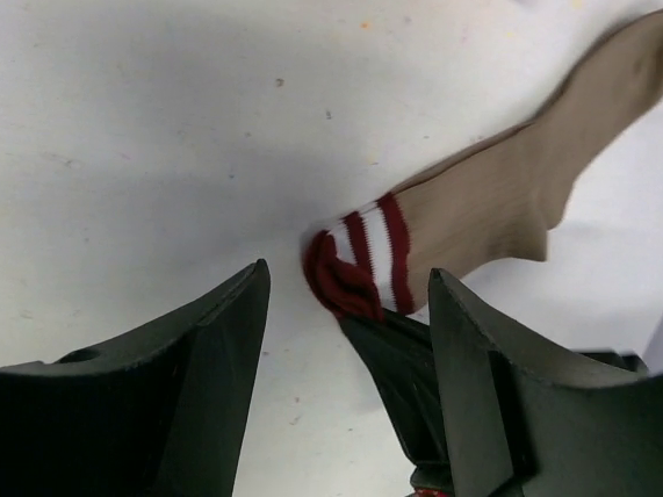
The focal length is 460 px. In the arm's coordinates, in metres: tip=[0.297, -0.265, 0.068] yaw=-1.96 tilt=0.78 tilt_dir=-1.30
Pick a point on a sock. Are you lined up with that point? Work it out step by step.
Sock: at (485, 206)
Spot straight below the gripper: (268, 216)
Offset right in the picture: about 0.138 m
Offset up in the picture: about -0.029 m (measured in the arm's xy plane; from this camera angle, the point appears above the landing spot)
Picture right, in the arm's axes = (cos(yaw), sin(yaw)) = (cos(-1.96), sin(-1.96)) = (-0.379, -0.925)
Picture up, in the arm's axes = (-sin(yaw), cos(yaw)) = (0.925, -0.379)
Move = offset right * picture right + offset up * picture up = 0.138 * (-0.379, -0.925) + (-0.029) * (0.925, -0.379) = (-0.079, -0.117) m
New position = tip + move = (0.297, -0.265) + (-0.079, -0.117) = (0.218, -0.382) m
Length of the move = sqrt((-0.079)^2 + (-0.117)^2) = 0.141 m
Lined up (within 0.02 m)? 0.141 >= 0.02, so no
